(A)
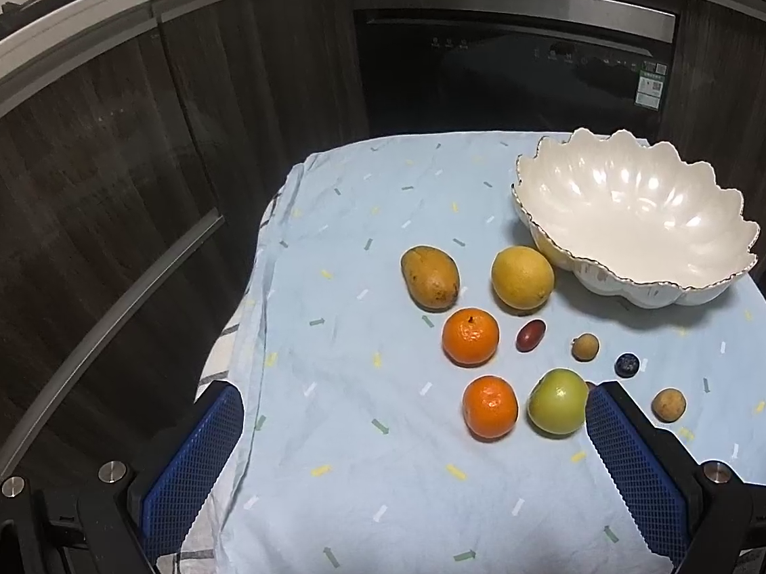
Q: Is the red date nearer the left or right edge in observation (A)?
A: right
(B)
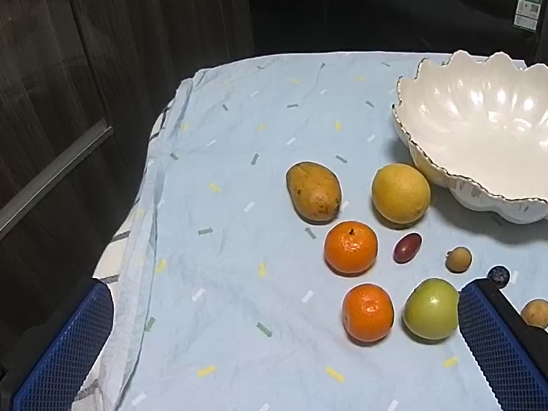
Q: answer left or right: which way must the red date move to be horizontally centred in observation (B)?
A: left
